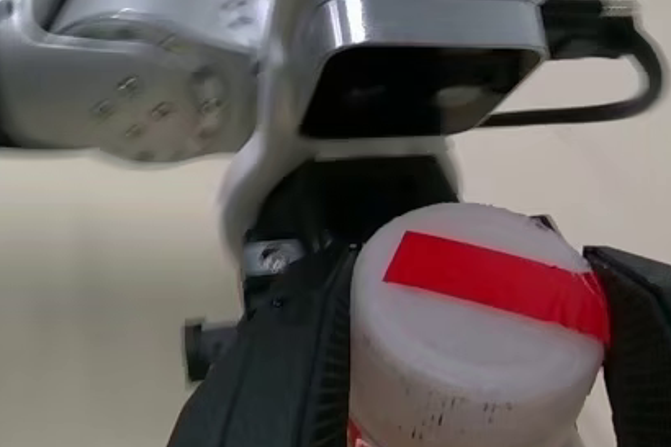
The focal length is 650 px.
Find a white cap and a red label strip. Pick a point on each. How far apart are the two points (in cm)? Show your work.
White cap: at (470, 390), depth ≈ 8.1 cm
Red label strip: at (521, 285), depth ≈ 9.1 cm
Offset across the image ≈ 1.5 cm
Depth offset = 9.1 - 8.1 = 1.0 cm
Total distance = √(offset across the image² + depth offset²) = √(1.5² + 1.0²) = 1.8 cm
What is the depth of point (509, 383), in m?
0.082
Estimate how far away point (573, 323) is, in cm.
8.8
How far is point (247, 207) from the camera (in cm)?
17.2
